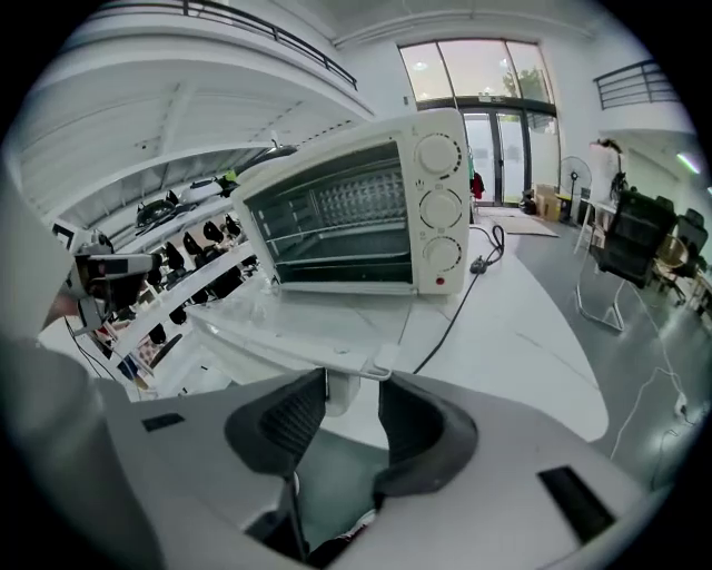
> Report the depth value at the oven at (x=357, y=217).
18.7 inches
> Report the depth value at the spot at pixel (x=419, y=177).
6.6 inches
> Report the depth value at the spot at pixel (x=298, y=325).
11.9 inches
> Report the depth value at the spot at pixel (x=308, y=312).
12.9 inches
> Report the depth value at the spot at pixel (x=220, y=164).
42.9 inches
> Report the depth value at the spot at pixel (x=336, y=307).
12.5 inches
